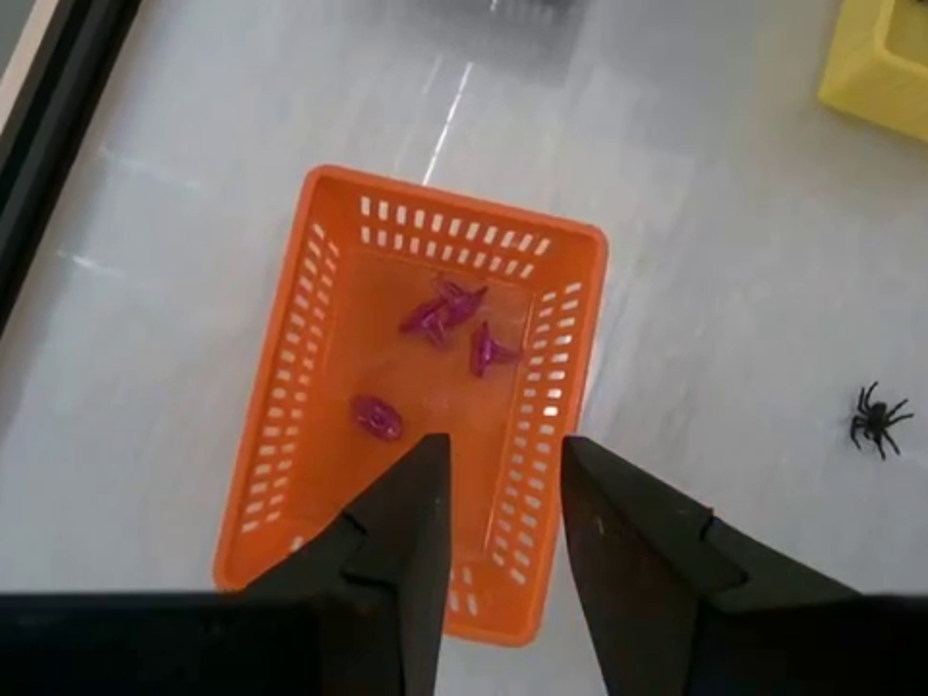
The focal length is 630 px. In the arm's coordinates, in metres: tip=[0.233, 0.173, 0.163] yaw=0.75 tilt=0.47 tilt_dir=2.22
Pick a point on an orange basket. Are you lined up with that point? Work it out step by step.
Orange basket: pixel (428, 387)
Spot straight below the gripper: (457, 444)
Offset right in the image ≈ -0.013 m
Offset up in the image ≈ 0.024 m
Image right, in the arm's axes = (cos(yaw), sin(yaw)) = (cos(0.75), sin(0.75)) = (0.732, 0.682)
Image up, in the arm's axes = (-sin(yaw), cos(yaw)) = (-0.682, 0.732)
Move = offset right · image right + offset up · image up = -0.013 · (0.732, 0.682) + 0.024 · (-0.682, 0.732) = (-0.026, 0.009) m
Goal = tip + move = (0.233, 0.173) + (-0.026, 0.009) = (0.207, 0.182) m
Distance to move = √((-0.026)² + 0.009²) = 0.028 m
Lined up (within 0.02 m)? 0.028 ≥ 0.02, so no
